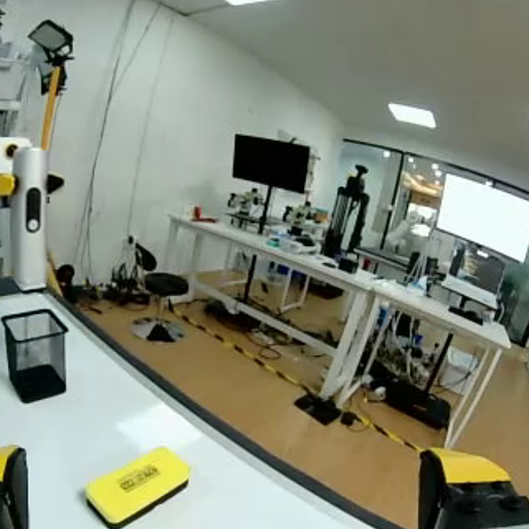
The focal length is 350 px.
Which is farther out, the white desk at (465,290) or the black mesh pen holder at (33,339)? the white desk
